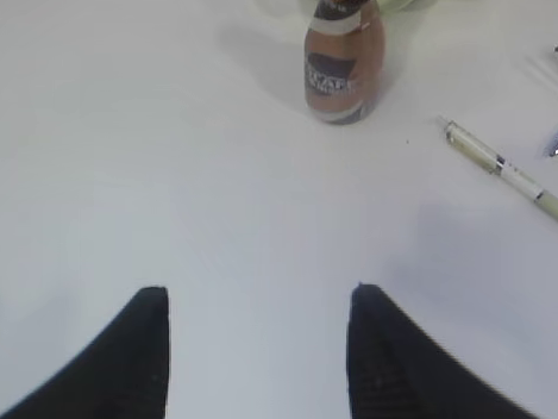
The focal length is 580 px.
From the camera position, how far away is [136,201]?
46.4 cm

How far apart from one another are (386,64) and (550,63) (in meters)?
0.13

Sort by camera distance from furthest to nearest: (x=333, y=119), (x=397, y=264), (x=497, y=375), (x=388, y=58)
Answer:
(x=388, y=58), (x=333, y=119), (x=397, y=264), (x=497, y=375)

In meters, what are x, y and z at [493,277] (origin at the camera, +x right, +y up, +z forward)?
(0.149, -0.047, 0.425)

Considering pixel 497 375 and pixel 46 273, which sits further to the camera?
pixel 46 273

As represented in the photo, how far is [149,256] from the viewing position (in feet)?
1.46

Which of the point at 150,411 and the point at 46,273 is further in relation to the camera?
the point at 46,273

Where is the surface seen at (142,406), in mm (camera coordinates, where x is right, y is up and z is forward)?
(-22, -32, 97)

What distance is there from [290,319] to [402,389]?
1.111ft

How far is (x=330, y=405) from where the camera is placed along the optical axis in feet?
1.31

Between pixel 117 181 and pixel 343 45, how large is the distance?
0.21 m

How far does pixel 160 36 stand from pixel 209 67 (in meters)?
0.06

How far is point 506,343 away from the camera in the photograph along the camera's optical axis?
0.41 m

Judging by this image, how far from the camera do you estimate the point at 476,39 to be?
19.84 inches

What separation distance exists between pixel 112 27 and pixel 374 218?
0.30 m

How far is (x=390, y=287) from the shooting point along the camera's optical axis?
42.6 cm

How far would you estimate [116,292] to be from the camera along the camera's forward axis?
0.44 m

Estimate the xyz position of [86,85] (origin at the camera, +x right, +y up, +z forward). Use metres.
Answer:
(-0.172, 0.111, 0.511)

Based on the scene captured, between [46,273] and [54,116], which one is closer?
[46,273]

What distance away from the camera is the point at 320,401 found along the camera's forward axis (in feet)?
1.31

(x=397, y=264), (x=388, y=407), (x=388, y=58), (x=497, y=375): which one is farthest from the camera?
(x=388, y=58)

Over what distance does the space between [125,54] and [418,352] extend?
48.6cm

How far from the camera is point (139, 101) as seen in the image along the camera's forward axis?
19.70 inches
